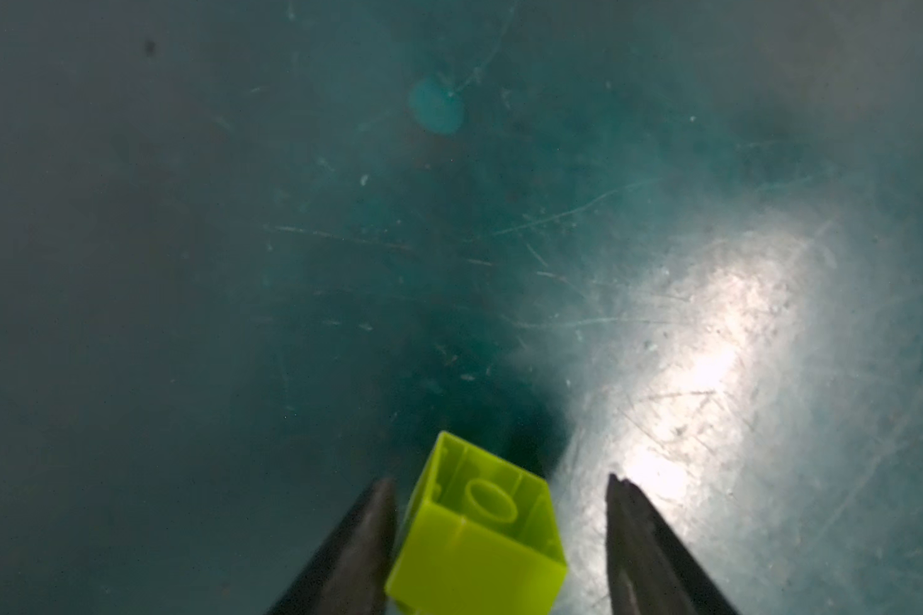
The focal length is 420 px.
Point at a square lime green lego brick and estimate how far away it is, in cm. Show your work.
Location: (480, 563)
Endpoints: (407, 515), (558, 589)
Size in pixels = sqrt((558 - 407)^2 + (589 - 515)^2) = 168 px
Real size: about 3.1 cm
Distance from the camera = focal length * real size / size in pixels = 420 * 3.1 / 168 = 7.8 cm
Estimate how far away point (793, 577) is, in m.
0.114
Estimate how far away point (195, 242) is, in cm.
10.2
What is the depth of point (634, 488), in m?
0.089
